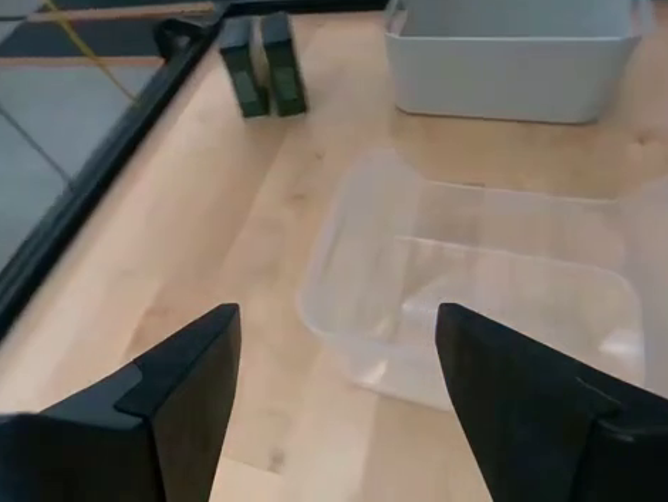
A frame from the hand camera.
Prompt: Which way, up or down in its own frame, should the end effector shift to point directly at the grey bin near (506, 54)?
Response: Up.

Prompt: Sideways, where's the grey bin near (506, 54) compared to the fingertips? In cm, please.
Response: 15.5 centimetres right.

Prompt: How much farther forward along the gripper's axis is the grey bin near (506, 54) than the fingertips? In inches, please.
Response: Approximately 11.4 inches.

